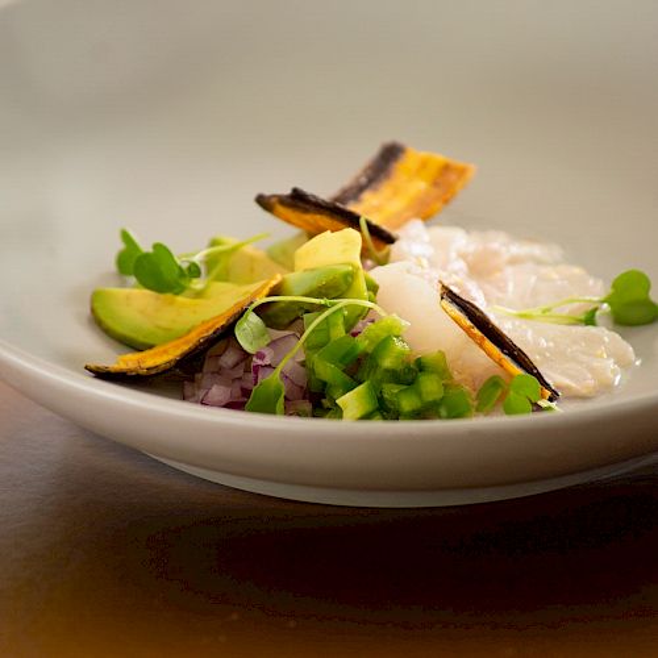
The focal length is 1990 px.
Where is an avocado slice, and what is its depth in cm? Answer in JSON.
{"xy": [161, 311], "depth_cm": 51.9}
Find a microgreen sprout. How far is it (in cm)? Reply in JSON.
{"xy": [170, 265], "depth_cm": 53.3}
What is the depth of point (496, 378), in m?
0.475
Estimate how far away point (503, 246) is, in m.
0.581
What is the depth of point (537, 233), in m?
0.612
